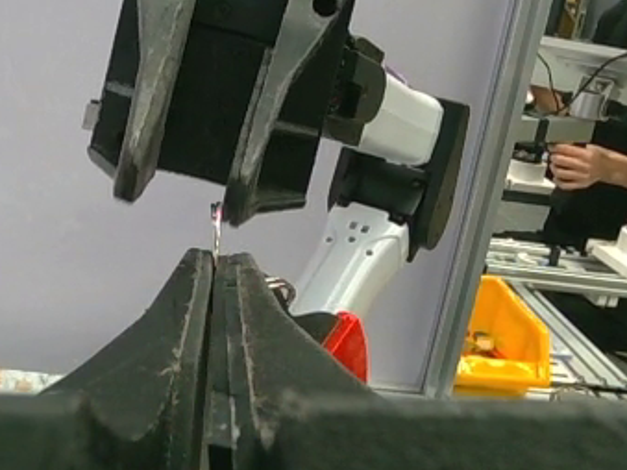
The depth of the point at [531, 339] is 94.4 cm.
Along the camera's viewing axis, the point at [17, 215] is 74.9 cm out.
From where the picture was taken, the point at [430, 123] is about 57.1 cm away.
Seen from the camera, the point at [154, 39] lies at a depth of 19.2 cm.
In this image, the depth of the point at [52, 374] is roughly 80.7 cm.
